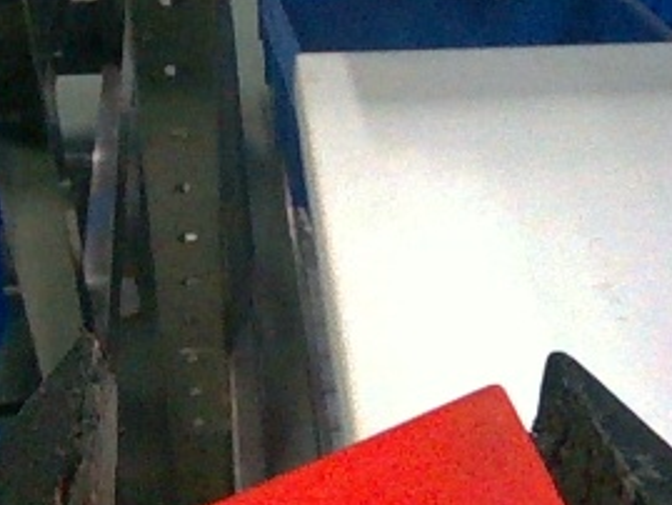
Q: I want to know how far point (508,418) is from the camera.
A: It's 8.3 centimeters away.
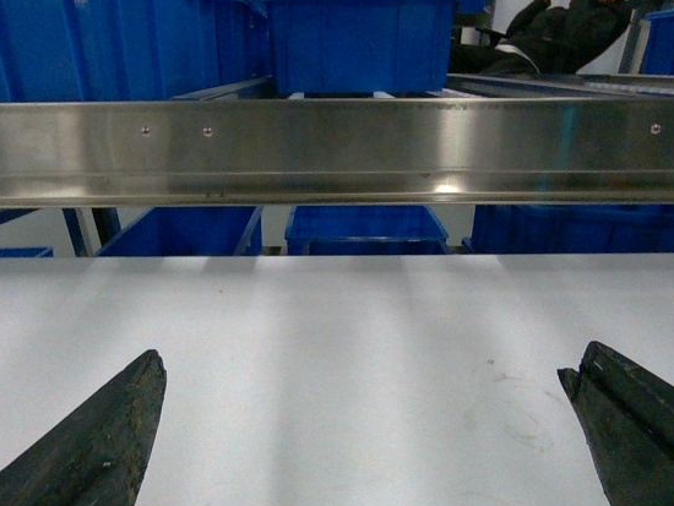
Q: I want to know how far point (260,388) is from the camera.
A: It's 38.5 centimeters away.
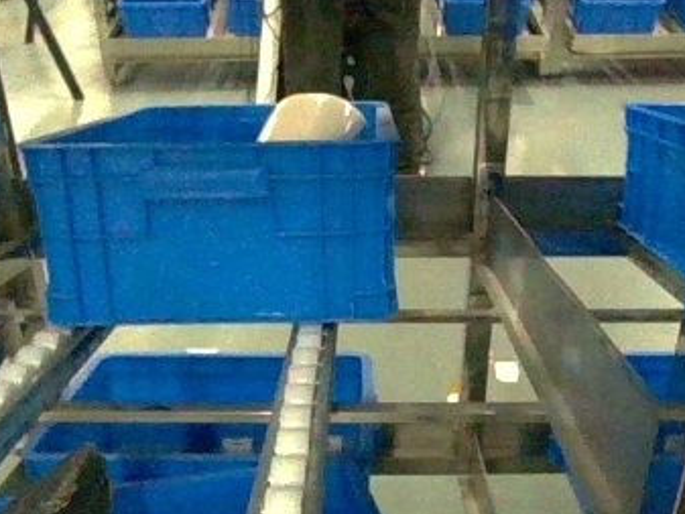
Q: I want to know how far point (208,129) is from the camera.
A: It's 102.9 centimeters away.
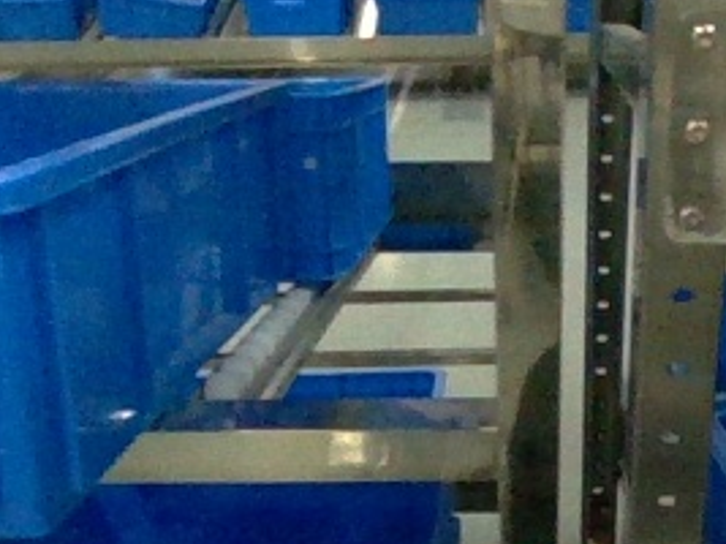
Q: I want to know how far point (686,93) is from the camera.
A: It's 57.6 centimeters away.
